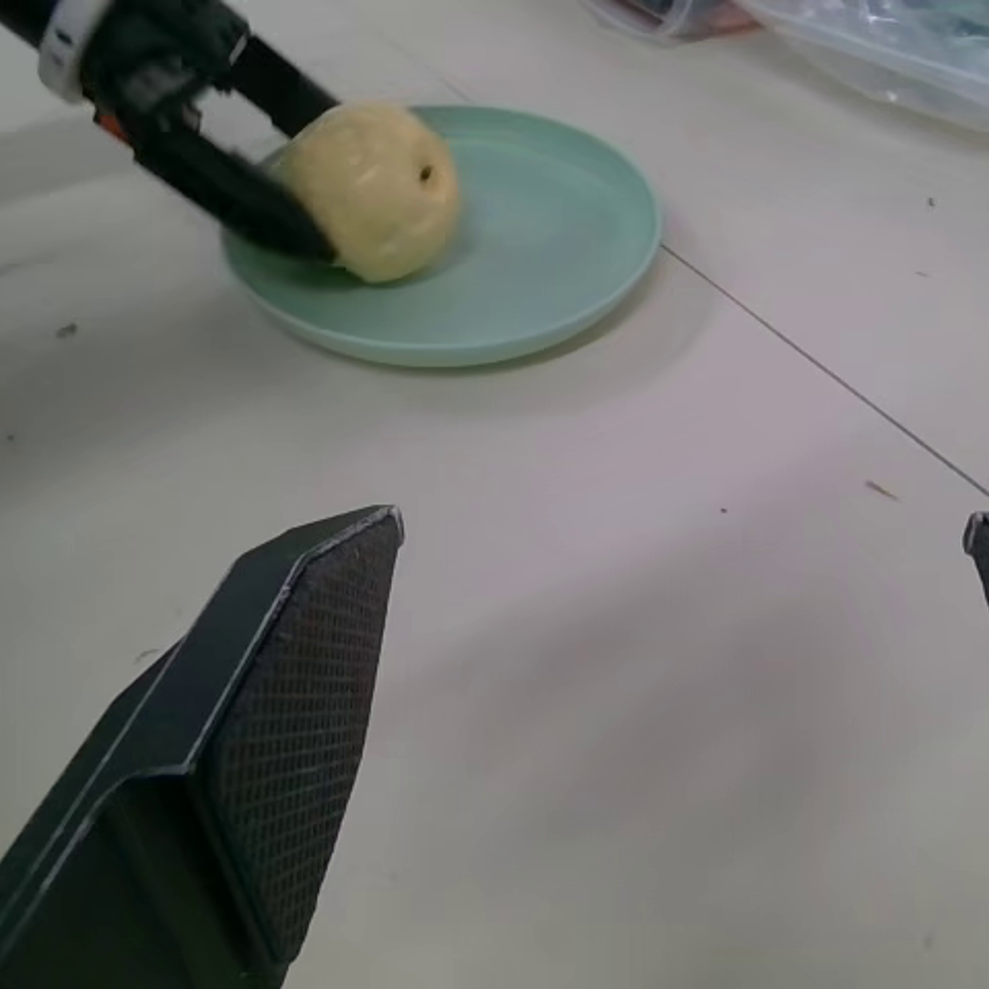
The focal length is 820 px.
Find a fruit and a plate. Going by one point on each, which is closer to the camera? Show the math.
Fruit: at (367, 169), depth ~ 31.0 cm
Plate: at (561, 227), depth ~ 39.2 cm
Comparison: 31.0 < 39.2
Closer to the camera: fruit
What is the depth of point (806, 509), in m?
0.295
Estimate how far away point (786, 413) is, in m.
0.329
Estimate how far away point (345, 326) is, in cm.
33.1
